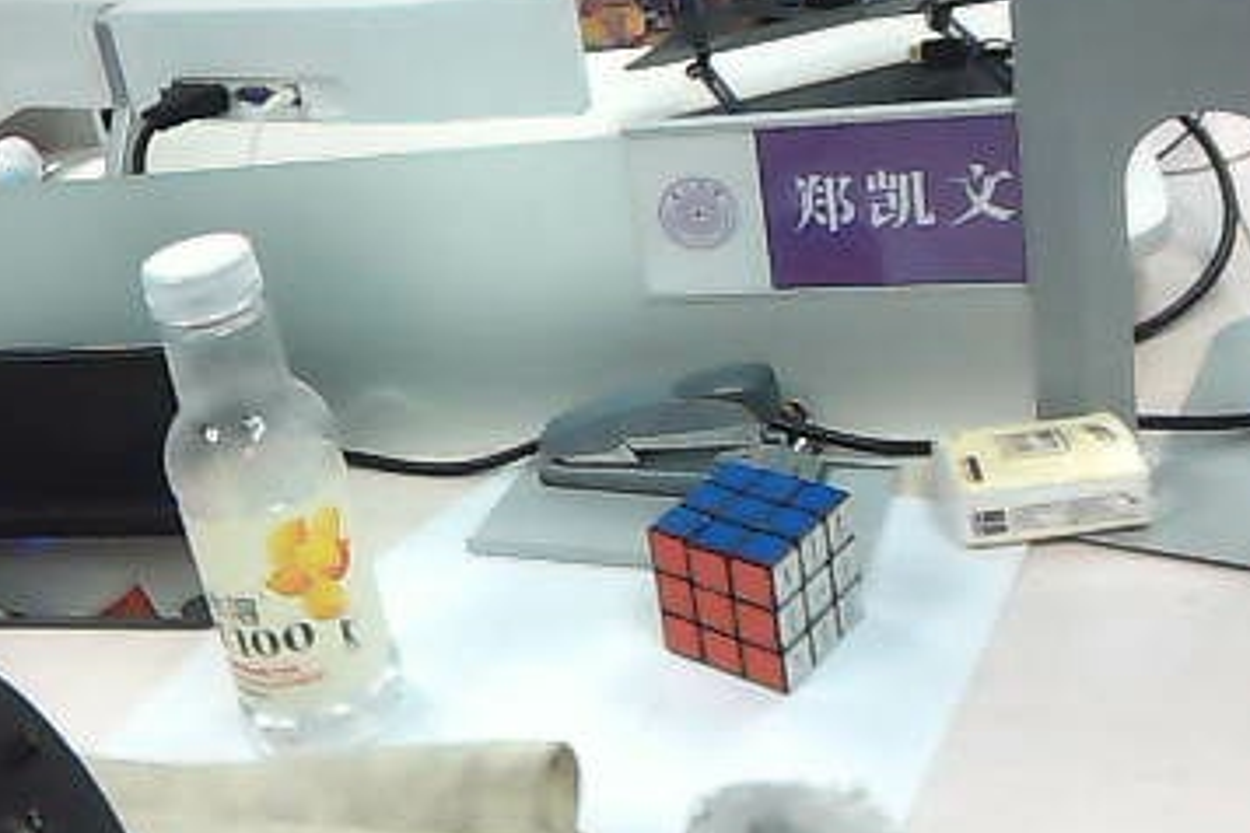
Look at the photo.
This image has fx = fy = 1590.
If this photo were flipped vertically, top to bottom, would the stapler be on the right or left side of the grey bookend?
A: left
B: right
A: left
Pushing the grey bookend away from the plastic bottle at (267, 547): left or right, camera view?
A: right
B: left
A: right
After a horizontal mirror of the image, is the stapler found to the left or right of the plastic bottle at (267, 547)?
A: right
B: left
B: left
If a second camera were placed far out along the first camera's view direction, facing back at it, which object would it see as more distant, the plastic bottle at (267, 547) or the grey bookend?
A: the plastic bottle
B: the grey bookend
A: the plastic bottle
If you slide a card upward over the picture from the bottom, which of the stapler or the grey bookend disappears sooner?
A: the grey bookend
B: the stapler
B: the stapler
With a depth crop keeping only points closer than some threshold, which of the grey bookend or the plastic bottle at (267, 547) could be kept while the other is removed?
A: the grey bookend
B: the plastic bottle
B: the plastic bottle
